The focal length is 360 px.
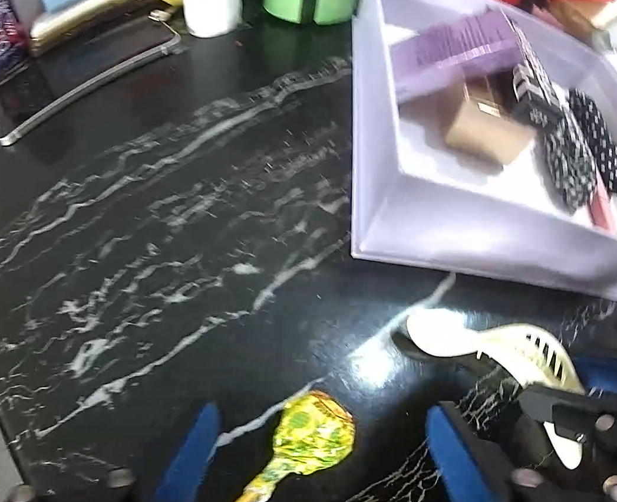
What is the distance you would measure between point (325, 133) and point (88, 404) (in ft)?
0.568

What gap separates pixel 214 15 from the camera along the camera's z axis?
216mm

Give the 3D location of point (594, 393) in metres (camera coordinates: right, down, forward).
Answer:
(0.145, 0.065, 0.129)

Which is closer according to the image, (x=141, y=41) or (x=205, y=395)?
(x=205, y=395)

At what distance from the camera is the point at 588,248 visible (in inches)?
4.77

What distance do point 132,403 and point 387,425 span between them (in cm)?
10.1

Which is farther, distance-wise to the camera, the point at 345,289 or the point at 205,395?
the point at 345,289

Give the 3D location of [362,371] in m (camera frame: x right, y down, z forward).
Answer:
(0.021, 0.047, 0.135)

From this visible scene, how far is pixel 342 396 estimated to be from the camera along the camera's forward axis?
13.0cm

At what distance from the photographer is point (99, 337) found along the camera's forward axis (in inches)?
5.12

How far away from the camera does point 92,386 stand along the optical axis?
0.121 m

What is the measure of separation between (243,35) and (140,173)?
0.464 ft

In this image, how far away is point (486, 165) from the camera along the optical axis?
0.188m

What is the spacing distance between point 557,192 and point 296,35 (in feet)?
0.689

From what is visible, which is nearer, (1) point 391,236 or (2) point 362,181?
(1) point 391,236

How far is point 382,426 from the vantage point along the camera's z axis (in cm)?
12.6

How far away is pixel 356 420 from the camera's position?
0.414 feet

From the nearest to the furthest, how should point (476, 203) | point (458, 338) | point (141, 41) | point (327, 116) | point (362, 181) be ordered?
point (476, 203)
point (458, 338)
point (362, 181)
point (327, 116)
point (141, 41)

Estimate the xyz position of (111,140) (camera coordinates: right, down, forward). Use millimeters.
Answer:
(-111, -67, 177)

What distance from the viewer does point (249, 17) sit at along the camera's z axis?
246 mm

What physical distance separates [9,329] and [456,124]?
244 mm

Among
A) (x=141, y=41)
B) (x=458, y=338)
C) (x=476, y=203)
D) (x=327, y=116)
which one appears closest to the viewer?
(x=476, y=203)

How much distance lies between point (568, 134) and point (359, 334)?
19.1 cm
